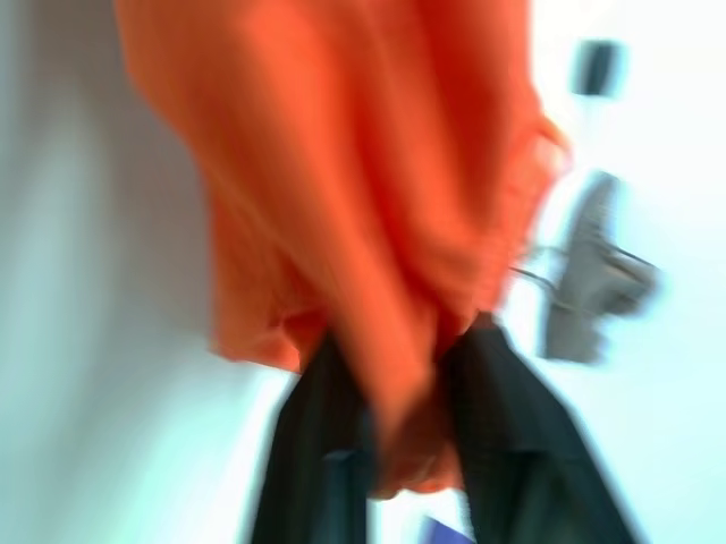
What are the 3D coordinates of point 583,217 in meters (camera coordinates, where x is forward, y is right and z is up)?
(0.508, 0.264, 0.063)

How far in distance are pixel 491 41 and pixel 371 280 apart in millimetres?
39

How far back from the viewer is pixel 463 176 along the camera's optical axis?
0.070m

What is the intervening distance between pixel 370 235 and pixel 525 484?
43 mm

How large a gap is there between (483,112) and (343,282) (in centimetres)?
3.4

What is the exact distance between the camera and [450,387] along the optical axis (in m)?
0.073

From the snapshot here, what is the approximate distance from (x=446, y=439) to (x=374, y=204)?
42 mm

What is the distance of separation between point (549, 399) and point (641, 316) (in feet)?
1.914

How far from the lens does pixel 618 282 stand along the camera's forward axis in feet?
1.550

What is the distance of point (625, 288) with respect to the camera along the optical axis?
0.474 m

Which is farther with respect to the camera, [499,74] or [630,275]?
[630,275]

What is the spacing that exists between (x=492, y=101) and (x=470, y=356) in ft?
0.130

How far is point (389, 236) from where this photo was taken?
0.068m

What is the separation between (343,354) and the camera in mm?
66

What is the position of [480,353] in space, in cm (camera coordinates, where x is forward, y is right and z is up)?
(6.9, 1.9, -1.3)

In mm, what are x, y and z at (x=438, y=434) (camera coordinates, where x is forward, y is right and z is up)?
(74, 14, -28)

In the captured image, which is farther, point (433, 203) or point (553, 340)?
point (553, 340)

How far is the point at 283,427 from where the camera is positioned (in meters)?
0.061

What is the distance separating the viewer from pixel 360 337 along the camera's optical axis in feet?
0.215

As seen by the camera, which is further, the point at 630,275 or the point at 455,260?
the point at 630,275

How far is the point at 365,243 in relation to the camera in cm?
6.5
